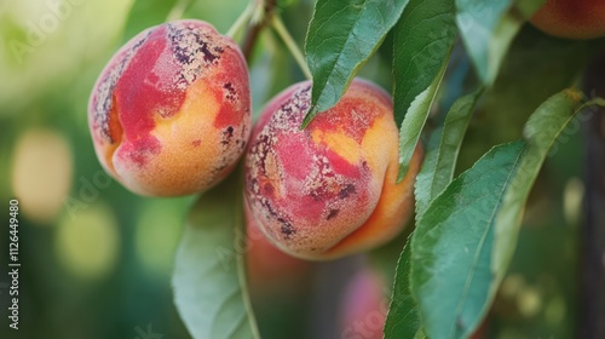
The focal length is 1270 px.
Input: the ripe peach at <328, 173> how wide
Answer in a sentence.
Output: I'd estimate 6.6 centimetres.
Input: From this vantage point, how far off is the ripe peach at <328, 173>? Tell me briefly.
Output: Estimated at 49.2 centimetres.
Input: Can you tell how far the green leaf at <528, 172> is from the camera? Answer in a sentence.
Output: It's about 42.0 centimetres away.
